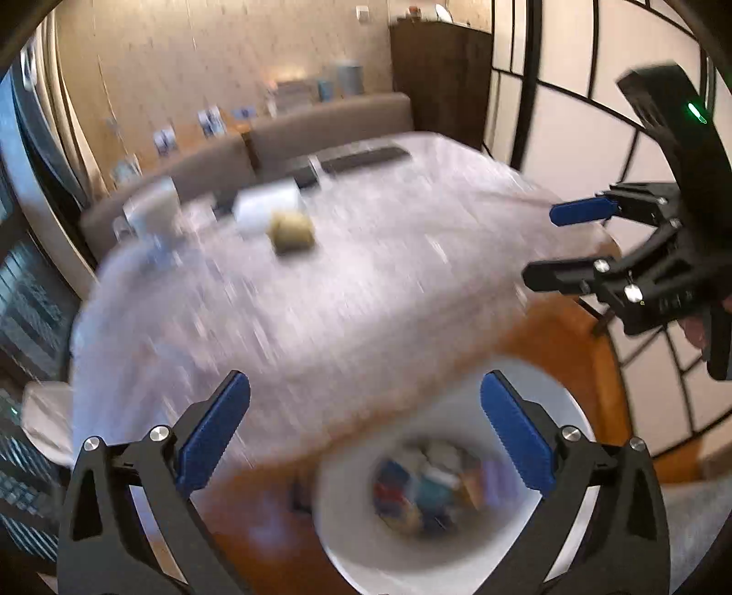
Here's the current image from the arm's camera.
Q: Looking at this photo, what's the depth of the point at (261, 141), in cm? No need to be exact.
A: 111 centimeters
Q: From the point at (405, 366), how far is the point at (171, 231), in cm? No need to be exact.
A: 35 centimeters
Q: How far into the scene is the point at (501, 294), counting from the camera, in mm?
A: 205 millimeters
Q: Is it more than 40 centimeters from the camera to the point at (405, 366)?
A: nope
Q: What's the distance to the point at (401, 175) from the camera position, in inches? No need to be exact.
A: 14 inches
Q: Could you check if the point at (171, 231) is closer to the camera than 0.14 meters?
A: nope
